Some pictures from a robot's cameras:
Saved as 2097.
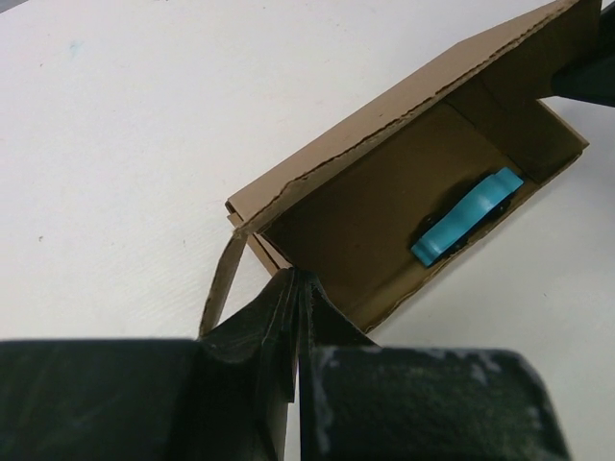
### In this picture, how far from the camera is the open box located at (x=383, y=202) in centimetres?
25.1 cm

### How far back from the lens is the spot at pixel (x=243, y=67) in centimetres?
29.4 cm

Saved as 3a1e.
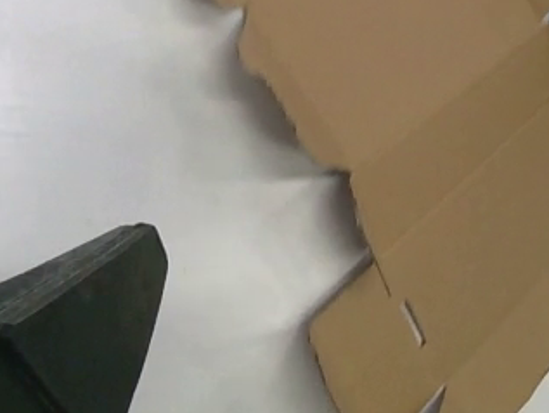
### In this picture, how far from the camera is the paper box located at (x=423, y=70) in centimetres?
35.9 cm

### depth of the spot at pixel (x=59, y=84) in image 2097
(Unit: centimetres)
30.3 cm

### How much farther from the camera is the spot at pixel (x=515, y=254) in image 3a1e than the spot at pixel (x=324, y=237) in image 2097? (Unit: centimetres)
15.0 cm

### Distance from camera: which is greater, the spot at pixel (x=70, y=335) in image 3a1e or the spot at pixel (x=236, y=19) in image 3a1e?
The spot at pixel (x=236, y=19) in image 3a1e

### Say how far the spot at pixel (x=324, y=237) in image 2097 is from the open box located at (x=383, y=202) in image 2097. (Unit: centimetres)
4.6 cm

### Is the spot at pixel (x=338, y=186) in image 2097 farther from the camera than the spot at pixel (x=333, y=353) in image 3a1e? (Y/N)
N

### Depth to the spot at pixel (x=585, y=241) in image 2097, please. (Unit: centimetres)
23.3 cm

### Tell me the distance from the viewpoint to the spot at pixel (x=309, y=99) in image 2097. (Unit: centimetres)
28.1 cm

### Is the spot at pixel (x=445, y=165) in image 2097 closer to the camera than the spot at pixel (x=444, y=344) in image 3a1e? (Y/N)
Y

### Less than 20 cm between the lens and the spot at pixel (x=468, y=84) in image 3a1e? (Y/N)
N

